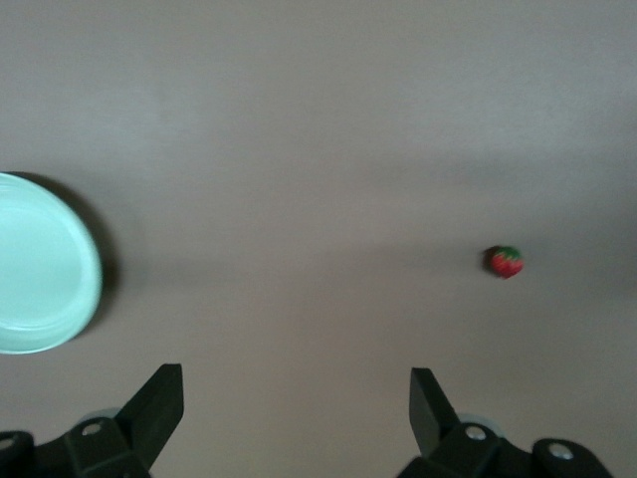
Relative to my fingertips, how far to the side is the pale mint-green plate at (50, 259)? Roughly is fine. Reply in plain English.
That's 286 mm left.

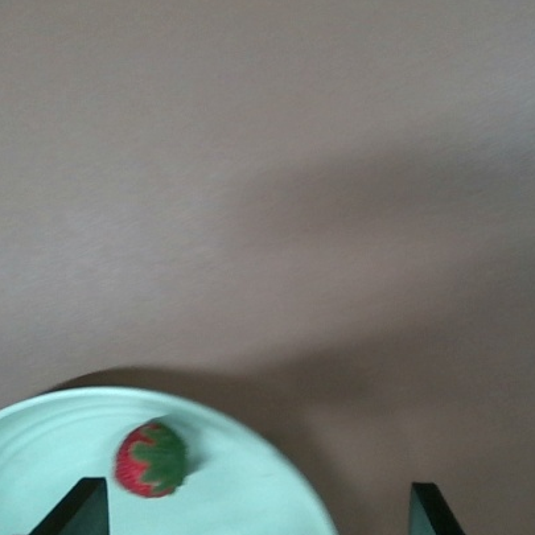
Relative to my fingertips, how far to the side is the strawberry at (151, 453)? Roughly is fine. Reply in plain English.
That's 47 mm left.

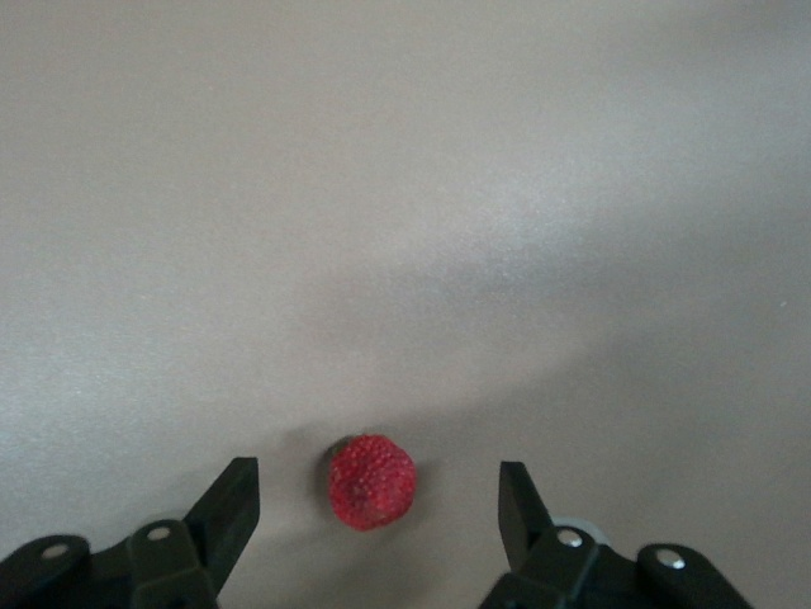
Relative to my fingertips, how far to the side is the strawberry at (373, 475)? Roughly is fine. Reply in plain English.
That's 2 mm left.

